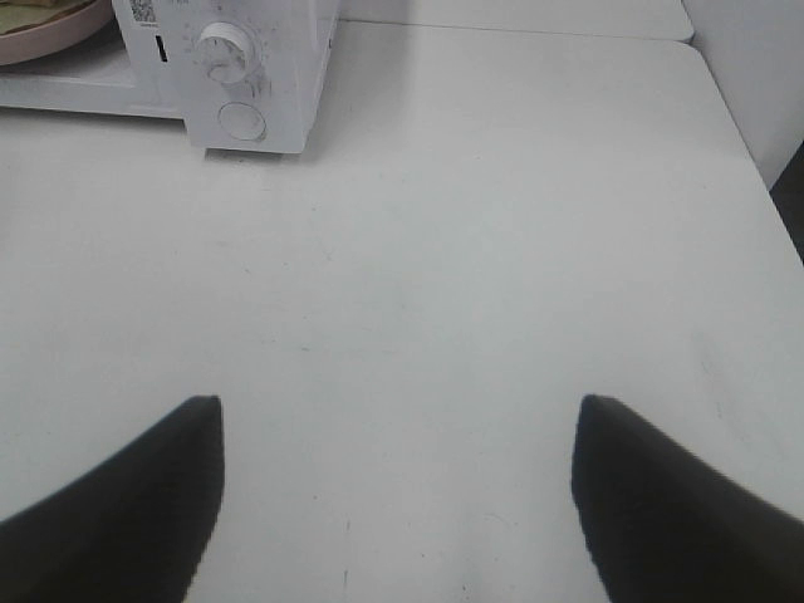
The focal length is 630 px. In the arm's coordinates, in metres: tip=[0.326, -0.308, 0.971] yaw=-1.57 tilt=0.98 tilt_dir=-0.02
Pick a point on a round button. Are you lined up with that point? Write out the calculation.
Round button: pixel (241, 119)
Spot straight below the gripper: below the picture
Gap right in the picture ≈ -0.111 m
Gap up in the picture ≈ 0.342 m
Picture right, in the arm's axes = (cos(yaw), sin(yaw)) = (cos(-1.57), sin(-1.57)) = (0.001, -1.000)
Picture up, in the arm's axes = (-sin(yaw), cos(yaw)) = (1.000, 0.001)
Move = gap right × picture right + gap up × picture up = -0.111 × (0.001, -1.000) + 0.342 × (1.000, 0.001) = (0.342, 0.111) m
New position = tip + move = (0.326, -0.308) + (0.342, 0.111) = (0.668, -0.197) m
Length of the move = √(0.342² + 0.111²) = 0.360 m
Lined up (within 0.02 m)? 0.360 ≥ 0.02, so no
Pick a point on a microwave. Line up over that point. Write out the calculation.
Microwave: pixel (235, 68)
Spot straight below the gripper: below the picture
Gap right in the picture ≈ -0.105 m
Gap up in the picture ≈ 0.329 m
Picture right, in the arm's axes = (cos(yaw), sin(yaw)) = (cos(-1.57), sin(-1.57)) = (0.001, -1.000)
Picture up, in the arm's axes = (-sin(yaw), cos(yaw)) = (1.000, 0.001)
Move = gap right × picture right + gap up × picture up = -0.105 × (0.001, -1.000) + 0.329 × (1.000, 0.001) = (0.329, 0.105) m
New position = tip + move = (0.326, -0.308) + (0.329, 0.105) = (0.655, -0.203) m
Length of the move = √(0.329² + 0.105²) = 0.345 m
Lined up already (within 0.02 m)? 0.345 ≥ 0.02, so no
